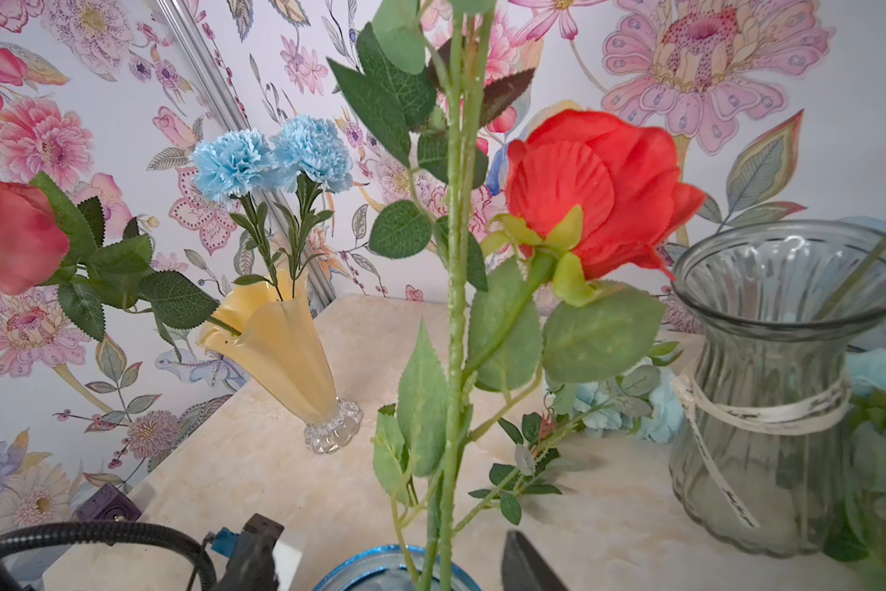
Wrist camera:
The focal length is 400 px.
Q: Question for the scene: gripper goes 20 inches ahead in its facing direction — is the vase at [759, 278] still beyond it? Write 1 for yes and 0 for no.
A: 0
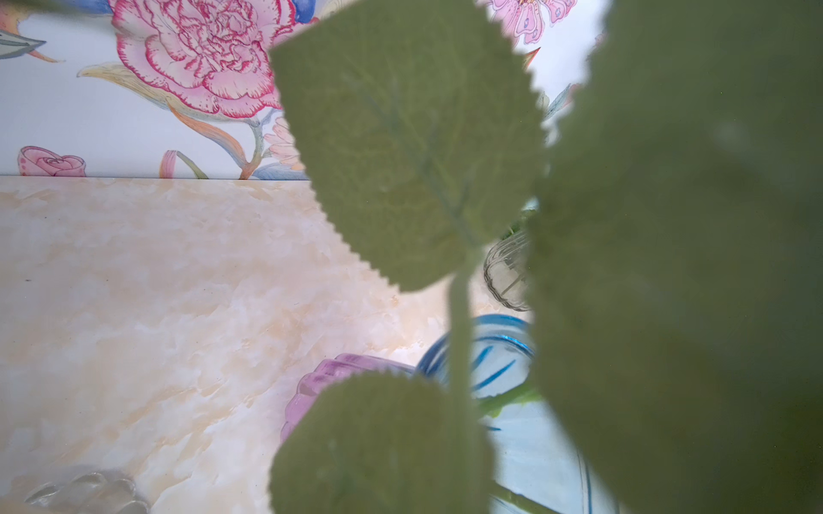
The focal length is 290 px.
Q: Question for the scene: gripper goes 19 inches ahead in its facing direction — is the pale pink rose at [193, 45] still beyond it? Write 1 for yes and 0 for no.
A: 0
